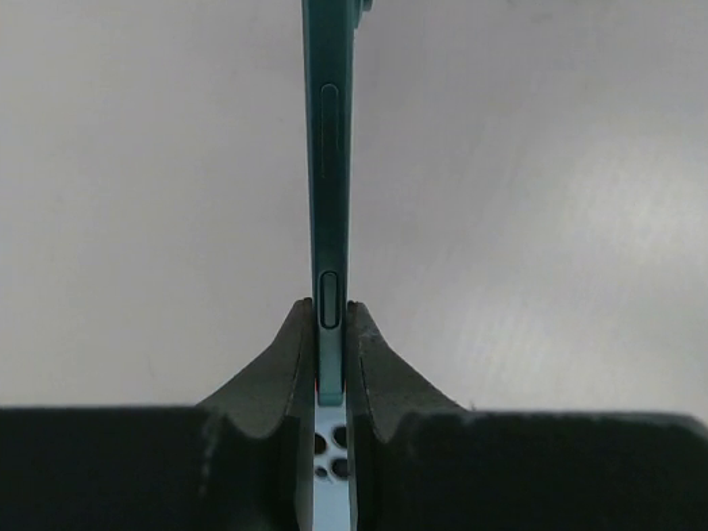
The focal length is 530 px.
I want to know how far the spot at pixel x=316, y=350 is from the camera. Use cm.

11.9

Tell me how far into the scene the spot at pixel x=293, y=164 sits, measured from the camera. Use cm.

24.5

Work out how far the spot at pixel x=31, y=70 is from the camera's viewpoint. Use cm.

26.9

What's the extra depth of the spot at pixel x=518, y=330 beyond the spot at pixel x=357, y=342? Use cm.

13.2

